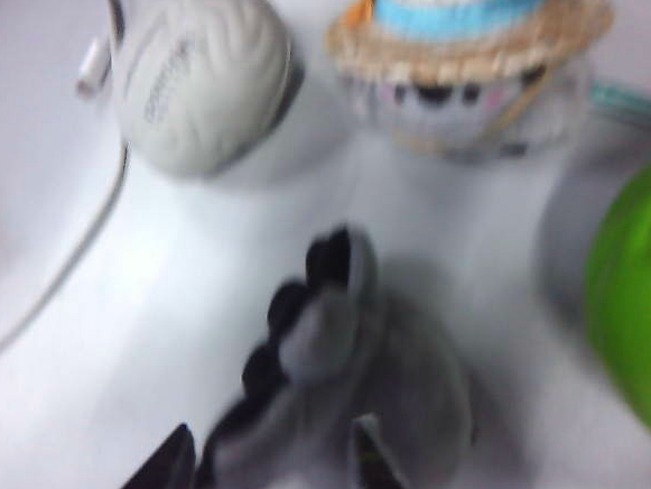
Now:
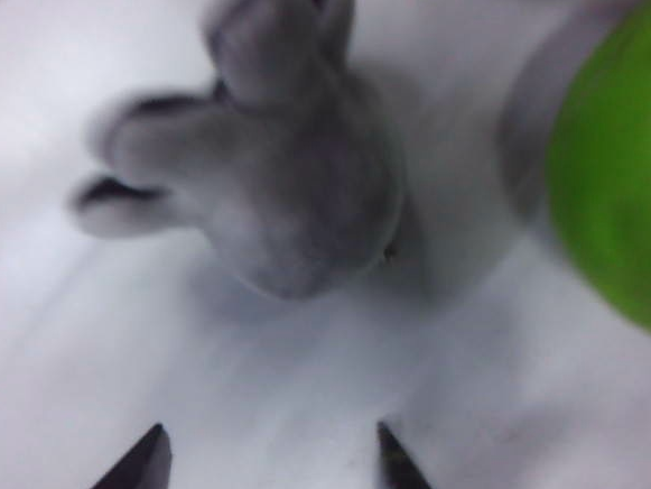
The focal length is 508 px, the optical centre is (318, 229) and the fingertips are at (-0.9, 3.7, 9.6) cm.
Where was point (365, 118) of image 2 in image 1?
[412, 345]
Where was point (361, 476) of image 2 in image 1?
out of view
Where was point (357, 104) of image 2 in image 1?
[403, 335]
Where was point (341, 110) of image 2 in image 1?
[390, 349]
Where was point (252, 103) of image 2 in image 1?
[316, 382]
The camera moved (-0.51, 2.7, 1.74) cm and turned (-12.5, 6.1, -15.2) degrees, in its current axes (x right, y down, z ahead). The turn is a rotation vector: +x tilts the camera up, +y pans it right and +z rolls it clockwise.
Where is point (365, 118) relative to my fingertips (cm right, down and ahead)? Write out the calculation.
Same point in image 1: (412, 345)
Lens distortion: small
Corrected for the turn = (412, 345) rotated by (12.5, -6.1, 15.2) degrees = (338, 245)
Parallax in y = 245 − 118 = 127 px
Pixels from centre = 245 − 229 = 16 px
Depth = (focal length × move down − pixels from centre × move ahead) / parallax = (508 × 2.7 − 16 × 1.74) / 127 = (1371.6 − 27.84) / 127 = 1343.76 / 127 = 10.6 cm
Right of the camera = (x − centre x) × depth / focal length = (365 − 318) × 10.6 / 508 = 1.0 cm
Down from the camera = (y − centre y) × depth / focal length = (118 − 229) × 10.6 / 508 = -2.3 cm
From the fingertips = (right, down, depth) − fingertips = (1.0, -2.3, 10.6) − (-0.9, 3.7, 9.6) = (1.9, -6.0, 1.0) cm
Between the fingers? no
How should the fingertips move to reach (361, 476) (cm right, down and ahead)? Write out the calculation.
Same point in image 1: out of view, so can't triangulate
Estimated depth ≈ 14.6 cm
Right of the camera = (x − centre x) × depth / focal length = (361 − 318) × 14.6 / 508 = 1.2 cm
Down from the camera = (y − centre y) × depth / focal length = (476 − 229) × 14.6 / 508 = 7.1 cm
From the fingertips = (right, down, depth) − fingertips = (1.2, 7.1, 14.6) − (-0.9, 3.7, 9.6) = (2.1, 3.4, 5.0) cm
Between the fingers? no
